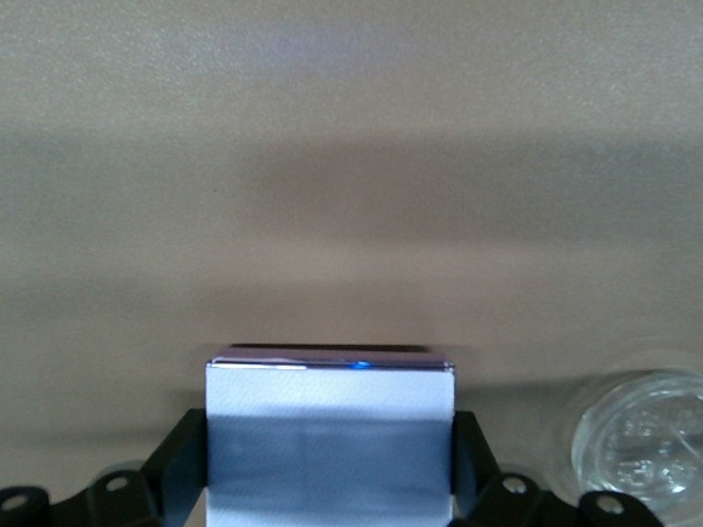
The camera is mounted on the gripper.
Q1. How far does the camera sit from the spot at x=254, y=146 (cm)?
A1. ~14.0 cm

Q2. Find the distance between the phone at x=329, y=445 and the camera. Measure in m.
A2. ~0.137 m

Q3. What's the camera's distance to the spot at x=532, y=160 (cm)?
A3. ~14.1 cm

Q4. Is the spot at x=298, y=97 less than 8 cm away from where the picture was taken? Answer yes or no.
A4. no

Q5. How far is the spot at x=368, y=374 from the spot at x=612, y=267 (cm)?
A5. ~8.7 cm

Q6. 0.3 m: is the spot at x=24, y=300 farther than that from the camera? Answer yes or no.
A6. no

